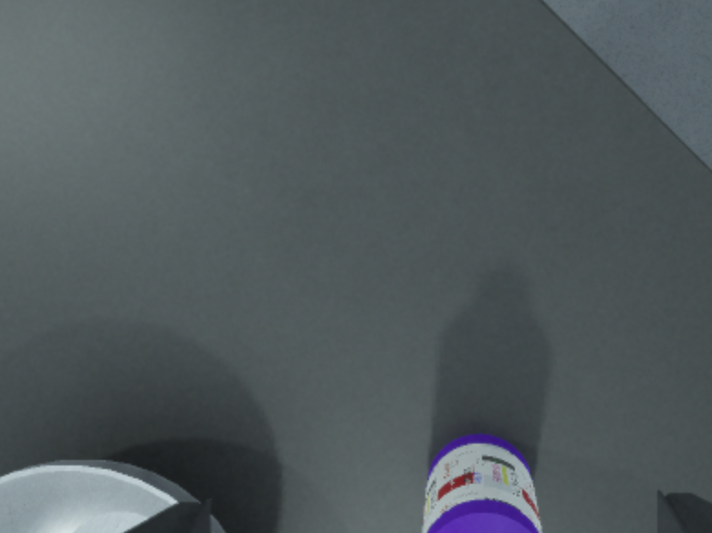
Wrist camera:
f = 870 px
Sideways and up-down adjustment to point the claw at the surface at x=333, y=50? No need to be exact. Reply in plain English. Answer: 2 inches to the left and 4 inches up.
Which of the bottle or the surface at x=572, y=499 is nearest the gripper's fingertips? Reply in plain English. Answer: the bottle
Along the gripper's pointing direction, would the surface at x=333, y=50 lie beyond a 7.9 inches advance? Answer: yes
